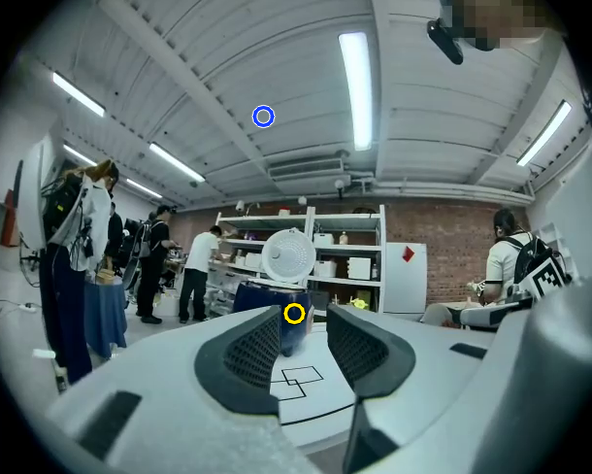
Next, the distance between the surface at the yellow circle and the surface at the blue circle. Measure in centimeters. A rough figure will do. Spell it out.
Two hundred fourteen centimetres.
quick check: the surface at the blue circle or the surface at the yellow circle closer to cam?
The surface at the yellow circle.
